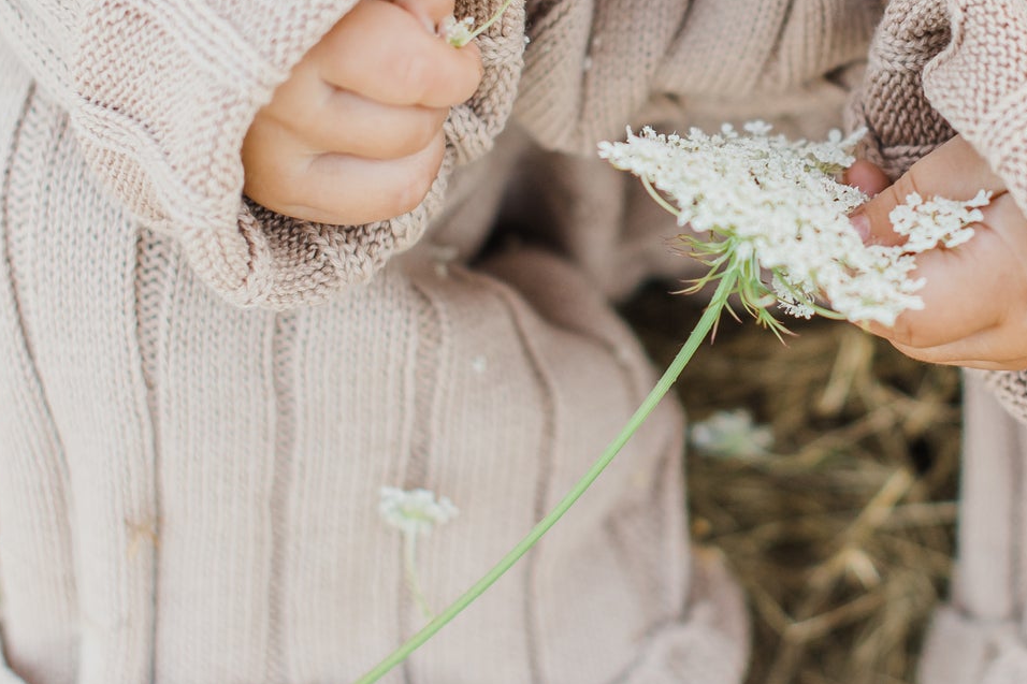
(1) distance camera the spot at (328, 496)
No need to be exact. Write numbers in words.
Solution: forty-six centimetres
(2) I need to know which of the spot at (271, 446) and the white flower cluster near (790, 220) is farther from the camera.
Solution: the spot at (271, 446)
(3) Which is closer to the camera if you compare the spot at (580, 60) and the spot at (120, 104)?
Solution: the spot at (120, 104)
(4) Please compute the straight-line distance between the spot at (580, 60) and the white flower cluster near (790, 220). No need to be exact. Write numbers in words.
Solution: twelve centimetres
